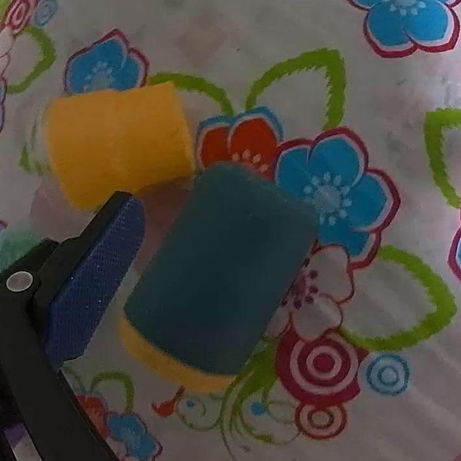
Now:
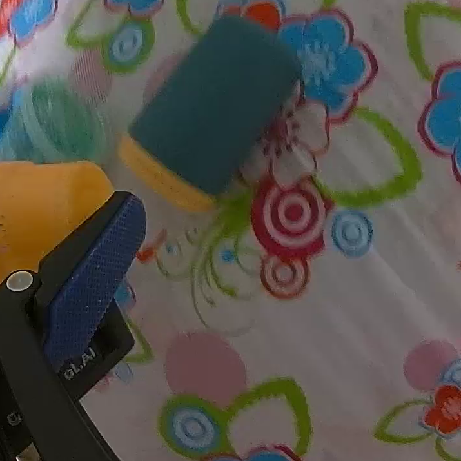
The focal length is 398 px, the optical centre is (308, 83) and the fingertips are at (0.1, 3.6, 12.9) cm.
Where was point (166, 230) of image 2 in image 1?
[182, 386]
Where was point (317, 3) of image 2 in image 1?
[320, 121]
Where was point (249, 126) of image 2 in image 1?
[270, 302]
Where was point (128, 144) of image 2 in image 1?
[130, 333]
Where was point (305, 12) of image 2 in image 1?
[307, 134]
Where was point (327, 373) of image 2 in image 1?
out of view
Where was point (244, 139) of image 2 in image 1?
[266, 315]
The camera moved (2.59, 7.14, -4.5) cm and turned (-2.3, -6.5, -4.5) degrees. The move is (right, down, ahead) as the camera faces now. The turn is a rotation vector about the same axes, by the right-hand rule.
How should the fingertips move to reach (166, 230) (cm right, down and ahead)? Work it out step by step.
Match in image 1: (182, 386)
Lens distortion: too large to triangulate
Depth by eye ≈ 23.8 cm
Right of the camera ≈ -9.4 cm
Down from the camera ≈ 9.7 cm
Offset = (right, down, depth) − fingertips = (-9.4, 9.7, 23.8) − (0.1, 3.6, 12.9) = (-9.5, 6.1, 10.9) cm
Would the fingertips close on that exact spot? no
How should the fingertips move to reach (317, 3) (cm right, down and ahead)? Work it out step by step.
Match in image 1: (320, 121)
Lens distortion: small
Without the rotation = (320, 121) rotated by (2.3, 6.5, 4.5) degrees = (363, 108)
Parallax in y = 108 − 3 = 105 px
Pixels from centre = 108 − 83 = 25 px
Depth = (focal length × move down − pixels from centre × move ahead) / parallax = (398 × 7.14 − 25 × (-4.5)) / 105 = (2841.72 − (-112.5)) / 105 = 2954.22 / 105 = 28.1 cm
Right of the camera = (x − centre x) × depth / focal length = (317 − 308) × 28.1 / 398 = 0.6 cm
Down from the camera = (y − centre y) × depth / focal length = (3 − 83) × 28.1 / 398 = -5.6 cm
Offset = (right, down, depth) − fingertips = (0.6, -5.6, 28.1) − (0.1, 3.6, 12.9) = (0.5, -9.2, 15.2) cm
Would the fingertips close on that exact spot? no
